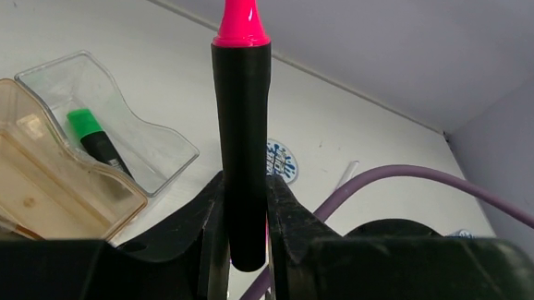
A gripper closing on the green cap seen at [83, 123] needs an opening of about 0.024 meters.
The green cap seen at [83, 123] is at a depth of 0.368 meters.
